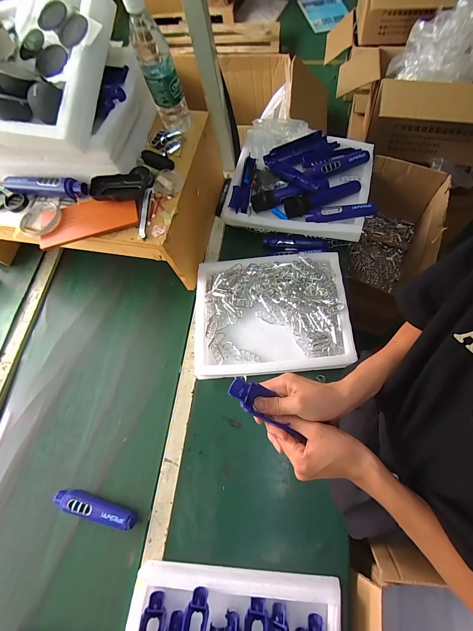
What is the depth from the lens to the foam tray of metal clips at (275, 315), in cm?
69.0
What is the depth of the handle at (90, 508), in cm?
57.4
